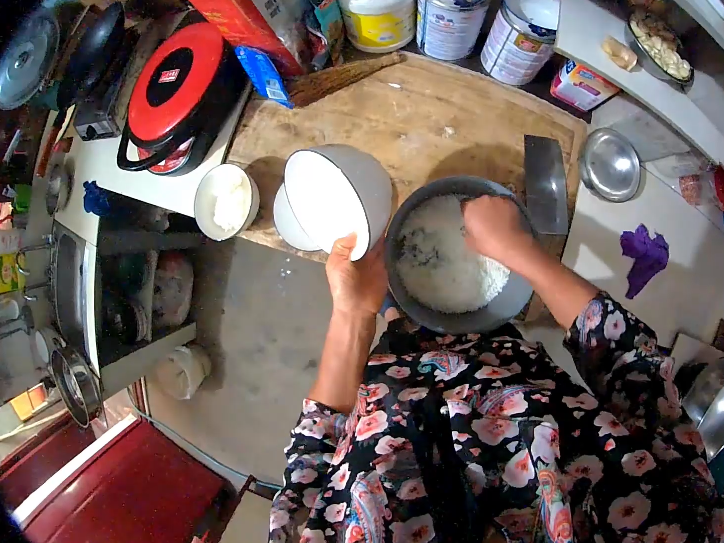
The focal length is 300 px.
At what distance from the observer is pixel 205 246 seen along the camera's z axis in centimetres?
134.2

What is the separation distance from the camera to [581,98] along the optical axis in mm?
409

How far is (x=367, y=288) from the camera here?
0.361 metres

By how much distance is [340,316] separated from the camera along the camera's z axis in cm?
35.0

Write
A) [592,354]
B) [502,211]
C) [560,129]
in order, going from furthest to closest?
1. [560,129]
2. [502,211]
3. [592,354]

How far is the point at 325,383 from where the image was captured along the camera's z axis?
34.5cm

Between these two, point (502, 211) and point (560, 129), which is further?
point (560, 129)

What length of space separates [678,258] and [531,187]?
440mm

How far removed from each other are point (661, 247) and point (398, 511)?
735 millimetres

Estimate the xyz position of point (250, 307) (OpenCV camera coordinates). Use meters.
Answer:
(-0.520, 0.163, 1.335)

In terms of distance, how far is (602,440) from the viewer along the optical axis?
0.452 ft

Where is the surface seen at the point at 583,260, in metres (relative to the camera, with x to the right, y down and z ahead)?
(0.444, -0.024, 0.494)

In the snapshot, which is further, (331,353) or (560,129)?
(560,129)

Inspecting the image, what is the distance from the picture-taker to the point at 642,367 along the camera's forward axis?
0.611 feet

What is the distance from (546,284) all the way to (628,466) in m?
0.241

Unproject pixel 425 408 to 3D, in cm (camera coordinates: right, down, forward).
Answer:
(5.4, 12.5, 25.2)

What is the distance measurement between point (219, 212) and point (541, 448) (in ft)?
2.016

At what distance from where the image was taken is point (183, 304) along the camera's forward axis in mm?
1355

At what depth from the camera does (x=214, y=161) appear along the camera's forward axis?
0.581 m

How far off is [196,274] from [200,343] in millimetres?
347

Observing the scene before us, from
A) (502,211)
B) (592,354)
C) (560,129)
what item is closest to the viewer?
(592,354)

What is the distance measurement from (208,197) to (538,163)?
65.3 centimetres
